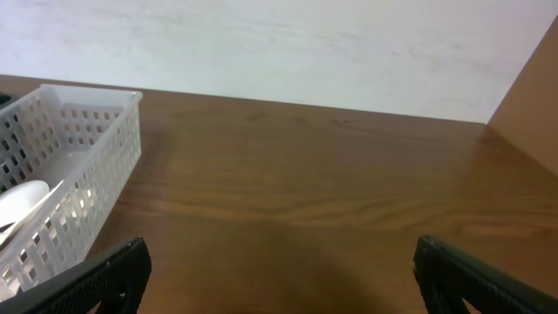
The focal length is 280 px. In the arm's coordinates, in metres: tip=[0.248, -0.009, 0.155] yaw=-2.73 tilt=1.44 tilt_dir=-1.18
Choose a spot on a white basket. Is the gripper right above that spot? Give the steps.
White basket: pixel (75, 170)
Spot straight below the gripper: below the image
Error right in the image ≈ -0.160 m
Error up in the image ≈ 0.126 m
Image right, in the arm's axes = (cos(yaw), sin(yaw)) = (cos(-2.73), sin(-2.73)) = (-0.916, -0.400)
Image up, in the arm's axes = (-sin(yaw), cos(yaw)) = (0.400, -0.916)
Move = error right * image right + error up * image up = -0.160 * (-0.916, -0.400) + 0.126 * (0.400, -0.916) = (0.197, -0.051) m
Target = tip + move = (0.248, -0.009) + (0.197, -0.051) = (0.445, -0.060) m
Length of the move = sqrt(0.197^2 + (-0.051)^2) = 0.203 m
Lined up (within 0.02 m)? 0.203 >= 0.02, so no
